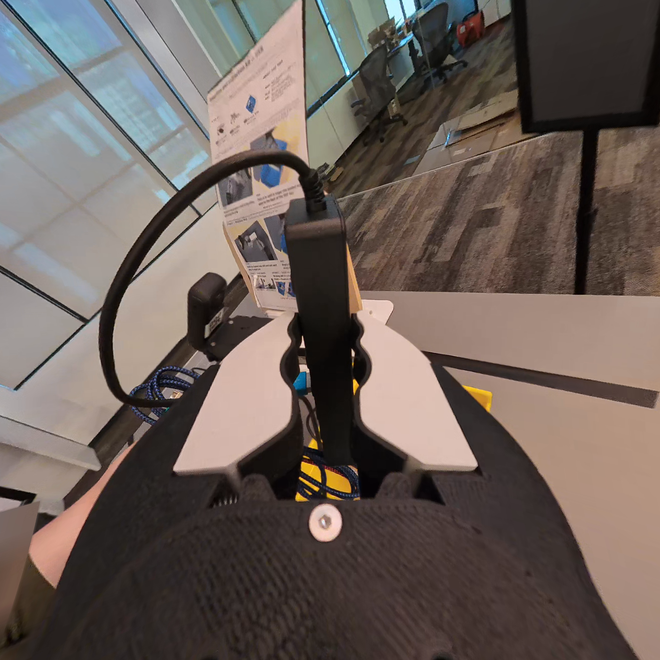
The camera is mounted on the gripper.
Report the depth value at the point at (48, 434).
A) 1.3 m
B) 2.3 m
B)
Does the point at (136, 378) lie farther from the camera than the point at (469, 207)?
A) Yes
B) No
A)
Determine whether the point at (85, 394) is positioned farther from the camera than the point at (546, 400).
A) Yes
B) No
A)
